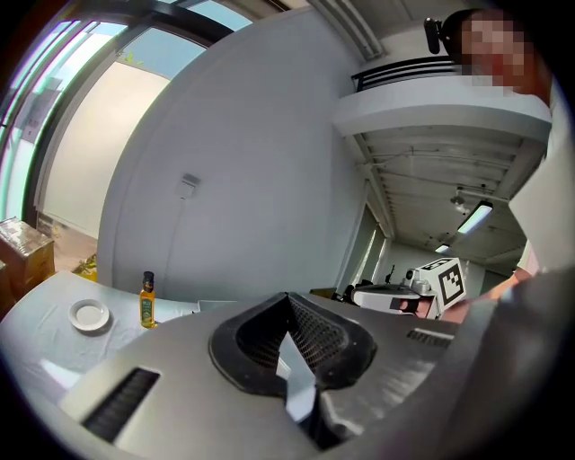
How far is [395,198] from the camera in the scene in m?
2.30

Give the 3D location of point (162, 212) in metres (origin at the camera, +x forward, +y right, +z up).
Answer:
(0.503, -0.584, 0.076)

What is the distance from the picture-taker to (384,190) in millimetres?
2270

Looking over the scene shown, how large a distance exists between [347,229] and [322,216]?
2.017 ft

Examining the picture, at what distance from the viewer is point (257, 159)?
77.8 centimetres

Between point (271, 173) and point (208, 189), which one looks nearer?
point (208, 189)

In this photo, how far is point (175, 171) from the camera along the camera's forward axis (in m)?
0.51

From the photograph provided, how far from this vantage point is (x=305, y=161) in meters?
1.04

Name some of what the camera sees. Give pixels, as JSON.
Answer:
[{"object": "small plate", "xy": [91, 314]}, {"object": "oil bottle", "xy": [148, 299]}]

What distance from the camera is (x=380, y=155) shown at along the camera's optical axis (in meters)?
1.58

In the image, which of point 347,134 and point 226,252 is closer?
point 226,252

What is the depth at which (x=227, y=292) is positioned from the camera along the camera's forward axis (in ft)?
2.56

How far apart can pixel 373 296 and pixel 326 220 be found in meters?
1.21

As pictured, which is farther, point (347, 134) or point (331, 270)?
point (331, 270)

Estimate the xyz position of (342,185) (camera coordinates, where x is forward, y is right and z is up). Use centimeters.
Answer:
(147.0, 65.1, 50.1)

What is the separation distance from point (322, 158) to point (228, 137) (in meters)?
0.86

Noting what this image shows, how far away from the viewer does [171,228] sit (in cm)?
54.1

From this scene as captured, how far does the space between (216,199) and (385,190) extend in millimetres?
2882
